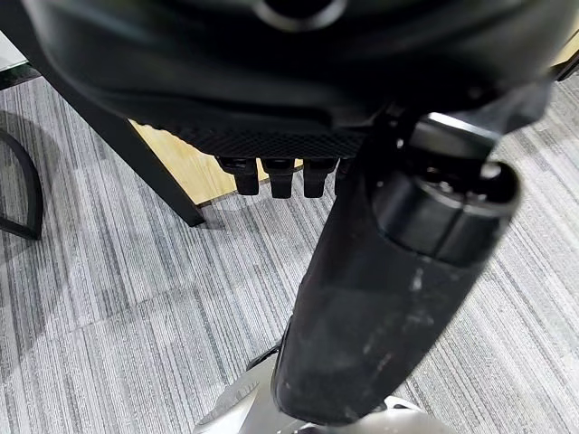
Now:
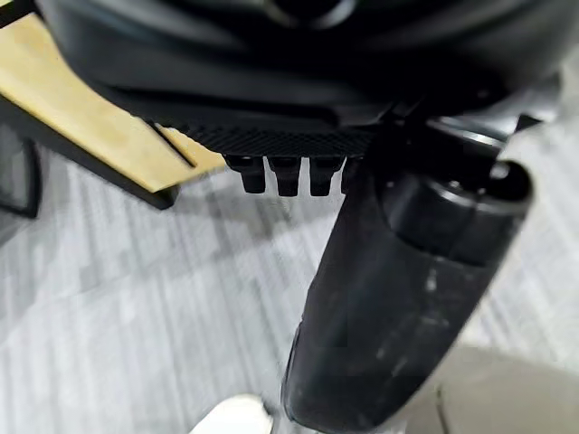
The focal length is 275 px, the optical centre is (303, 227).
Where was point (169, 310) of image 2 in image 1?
[213, 329]
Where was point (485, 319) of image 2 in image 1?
[522, 311]
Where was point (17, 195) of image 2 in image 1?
[10, 213]
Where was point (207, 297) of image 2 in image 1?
[255, 312]
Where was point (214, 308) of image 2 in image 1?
[264, 323]
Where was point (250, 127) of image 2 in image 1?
on the gripper
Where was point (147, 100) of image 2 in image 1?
on the gripper
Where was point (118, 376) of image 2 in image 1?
[158, 409]
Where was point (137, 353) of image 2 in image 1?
[180, 379]
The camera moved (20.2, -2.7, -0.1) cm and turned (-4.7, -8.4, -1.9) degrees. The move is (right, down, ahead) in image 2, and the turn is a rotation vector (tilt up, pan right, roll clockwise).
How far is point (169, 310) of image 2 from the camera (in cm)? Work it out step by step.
In image 1: (213, 329)
Lens distortion: small
Without the rotation = (213, 329) rotated by (4.7, 8.4, 1.9) degrees = (255, 299)
Parallax in x = 255 − 169 = 86 px
Pixels from centre = 255 − 303 = -48 px
Depth = (focal length × move right − pixels from centre × move ahead) / parallax = (275 × 20.2 − (-48) × (-0.1)) / 86 = (5555 − 4.8) / 86 = 5550.2 / 86 = 64.5 cm
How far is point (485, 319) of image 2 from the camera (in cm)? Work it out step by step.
In image 1: (522, 311)
Lens distortion: small
Without the rotation = (522, 311) rotated by (4.7, 8.4, 1.9) degrees = (587, 306)
Parallax in x = 587 − 485 = 102 px
Pixels from centre = 587 − 303 = 284 px
Depth = (focal length × move right − pixels from centre × move ahead) / parallax = (275 × 20.2 − 284 × (-0.1)) / 102 = (5555 − (-28.4)) / 102 = 5583.4 / 102 = 54.7 cm
